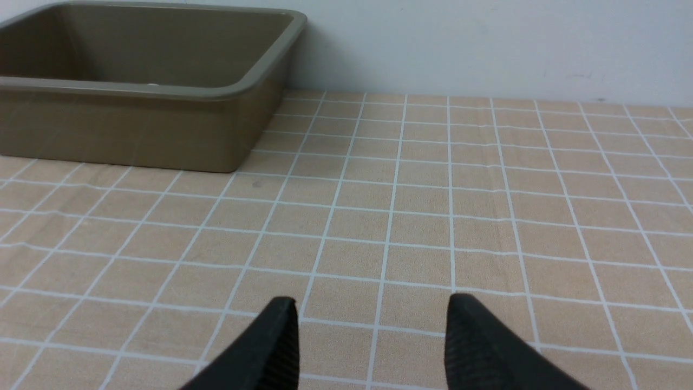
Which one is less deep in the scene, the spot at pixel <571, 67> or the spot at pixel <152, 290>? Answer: the spot at pixel <152, 290>
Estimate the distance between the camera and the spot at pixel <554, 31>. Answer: about 51.9 centimeters
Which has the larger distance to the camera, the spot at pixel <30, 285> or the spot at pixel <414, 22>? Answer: the spot at pixel <414, 22>
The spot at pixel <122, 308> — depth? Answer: about 31.4 centimeters
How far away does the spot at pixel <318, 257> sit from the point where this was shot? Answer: about 35.3 centimeters
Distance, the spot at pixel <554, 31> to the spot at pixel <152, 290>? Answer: about 46.0 centimeters
